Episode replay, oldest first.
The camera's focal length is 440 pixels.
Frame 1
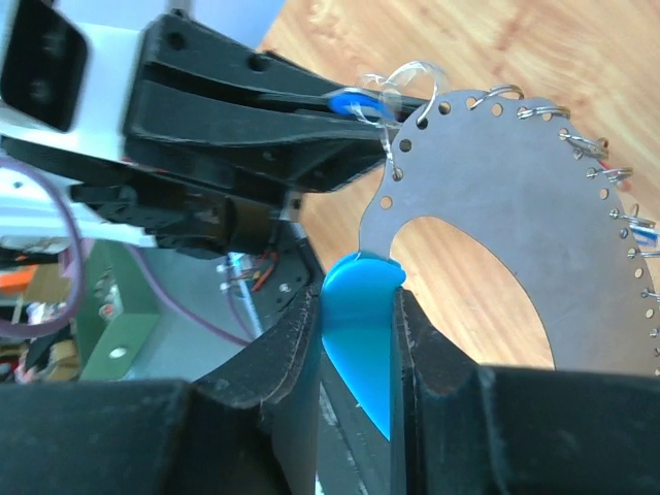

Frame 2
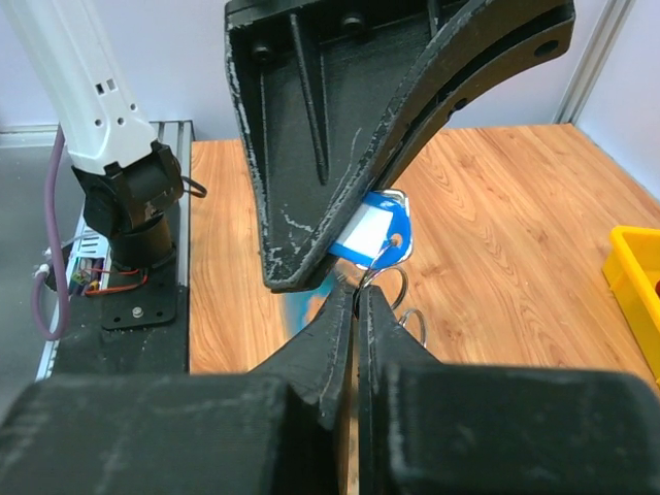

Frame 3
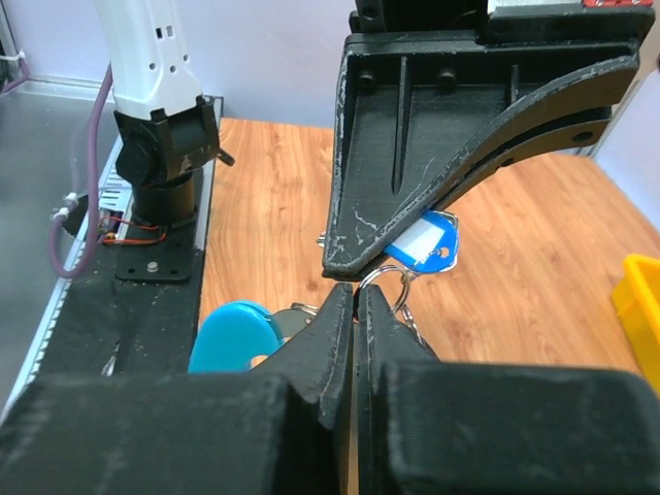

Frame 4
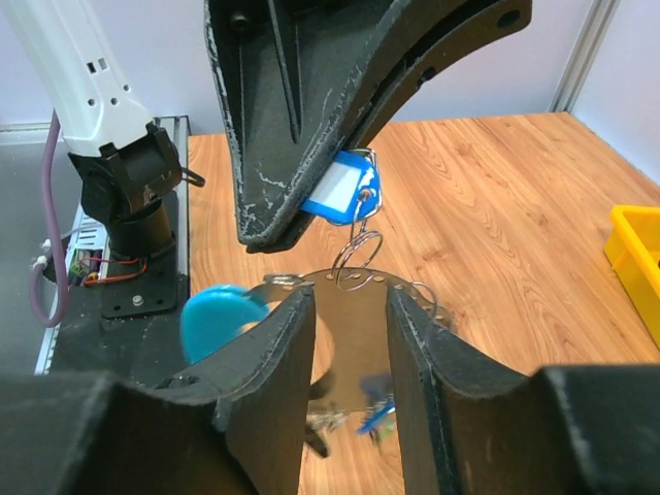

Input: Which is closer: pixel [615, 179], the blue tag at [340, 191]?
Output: blue tag at [340, 191]
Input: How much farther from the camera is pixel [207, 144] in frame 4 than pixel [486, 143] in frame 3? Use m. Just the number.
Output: 0.545
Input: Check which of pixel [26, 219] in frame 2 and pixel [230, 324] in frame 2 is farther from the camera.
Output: pixel [26, 219] in frame 2
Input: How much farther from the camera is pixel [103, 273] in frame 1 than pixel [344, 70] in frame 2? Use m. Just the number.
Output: 0.741
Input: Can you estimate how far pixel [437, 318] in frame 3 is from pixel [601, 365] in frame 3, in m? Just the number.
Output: 0.192
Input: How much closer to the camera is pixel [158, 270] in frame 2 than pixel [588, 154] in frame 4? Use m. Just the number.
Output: 0.226
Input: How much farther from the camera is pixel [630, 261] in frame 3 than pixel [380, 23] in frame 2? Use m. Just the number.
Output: 0.395
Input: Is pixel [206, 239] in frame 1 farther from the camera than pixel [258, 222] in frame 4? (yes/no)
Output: Yes
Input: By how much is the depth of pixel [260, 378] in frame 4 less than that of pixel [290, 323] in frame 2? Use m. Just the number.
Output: 0.398
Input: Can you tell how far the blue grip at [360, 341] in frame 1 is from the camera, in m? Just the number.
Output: 0.146
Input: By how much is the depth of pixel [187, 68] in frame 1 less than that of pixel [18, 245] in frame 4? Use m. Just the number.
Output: 0.334
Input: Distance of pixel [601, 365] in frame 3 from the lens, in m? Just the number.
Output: 0.476
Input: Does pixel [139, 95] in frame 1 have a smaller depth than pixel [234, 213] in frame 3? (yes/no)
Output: Yes
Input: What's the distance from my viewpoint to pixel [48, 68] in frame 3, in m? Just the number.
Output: 0.684
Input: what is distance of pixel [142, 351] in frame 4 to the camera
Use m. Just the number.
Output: 0.423
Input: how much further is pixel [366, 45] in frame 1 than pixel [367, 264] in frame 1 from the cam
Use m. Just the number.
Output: 0.336
